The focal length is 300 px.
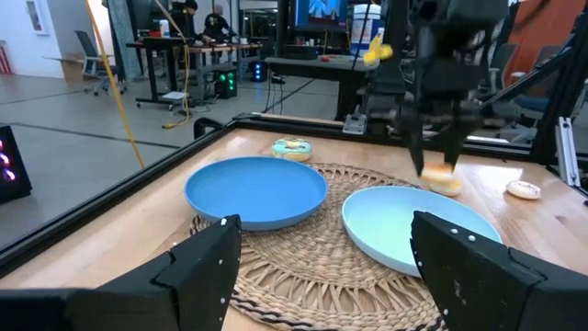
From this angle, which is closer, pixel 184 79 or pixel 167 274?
pixel 167 274

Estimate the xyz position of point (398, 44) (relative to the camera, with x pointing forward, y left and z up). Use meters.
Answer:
(0.620, -0.213, 0.260)

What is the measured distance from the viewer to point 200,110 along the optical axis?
3749mm

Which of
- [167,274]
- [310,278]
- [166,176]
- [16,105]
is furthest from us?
[16,105]

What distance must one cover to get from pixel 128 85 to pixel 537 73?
529.6 centimetres

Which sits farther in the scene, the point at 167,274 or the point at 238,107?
the point at 238,107

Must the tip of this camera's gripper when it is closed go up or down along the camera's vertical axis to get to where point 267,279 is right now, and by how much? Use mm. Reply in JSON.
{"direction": "down", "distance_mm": 93}

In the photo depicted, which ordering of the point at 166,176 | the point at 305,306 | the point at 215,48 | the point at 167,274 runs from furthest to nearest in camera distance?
the point at 215,48
the point at 166,176
the point at 305,306
the point at 167,274

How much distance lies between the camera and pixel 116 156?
8.774 feet

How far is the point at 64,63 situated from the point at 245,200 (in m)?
6.06

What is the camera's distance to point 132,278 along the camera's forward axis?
6.1 cm

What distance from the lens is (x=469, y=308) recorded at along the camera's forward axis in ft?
0.25

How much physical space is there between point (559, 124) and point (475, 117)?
0.39m

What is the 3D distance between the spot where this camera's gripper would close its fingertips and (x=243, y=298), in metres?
0.20

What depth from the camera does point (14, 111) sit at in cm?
379.8

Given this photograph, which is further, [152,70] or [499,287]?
[152,70]

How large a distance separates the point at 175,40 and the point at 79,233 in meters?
3.60

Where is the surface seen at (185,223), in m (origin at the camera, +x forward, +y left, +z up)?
(0.385, 0.145, -0.071)

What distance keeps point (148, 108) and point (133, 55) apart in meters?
0.89

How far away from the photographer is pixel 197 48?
3555 millimetres

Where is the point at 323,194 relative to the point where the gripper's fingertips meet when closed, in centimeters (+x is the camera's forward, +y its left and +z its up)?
(29.3, -2.7, -1.5)

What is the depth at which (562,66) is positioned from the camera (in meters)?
0.57

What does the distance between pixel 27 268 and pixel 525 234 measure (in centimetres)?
59.1

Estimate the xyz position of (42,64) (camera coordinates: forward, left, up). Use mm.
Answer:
(4875, 4205, 1724)

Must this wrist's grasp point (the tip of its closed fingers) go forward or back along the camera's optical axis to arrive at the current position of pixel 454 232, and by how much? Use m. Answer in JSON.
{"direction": "back", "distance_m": 0.025}

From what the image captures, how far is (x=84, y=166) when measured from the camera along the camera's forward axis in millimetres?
2456

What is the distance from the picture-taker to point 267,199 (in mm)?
429
